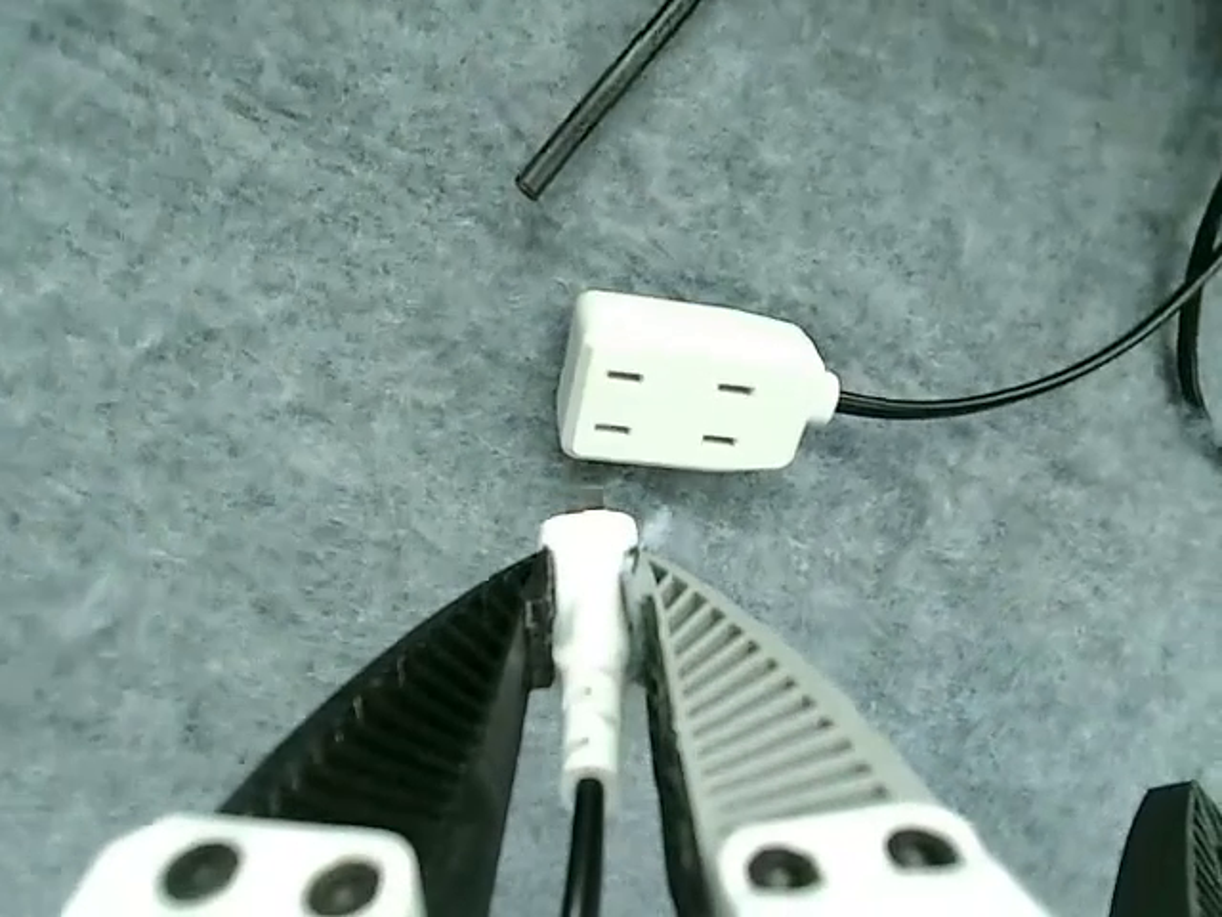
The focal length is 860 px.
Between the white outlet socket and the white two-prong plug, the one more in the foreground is the white two-prong plug.
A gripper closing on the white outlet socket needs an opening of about 33 millimetres.
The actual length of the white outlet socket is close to 57 millimetres.
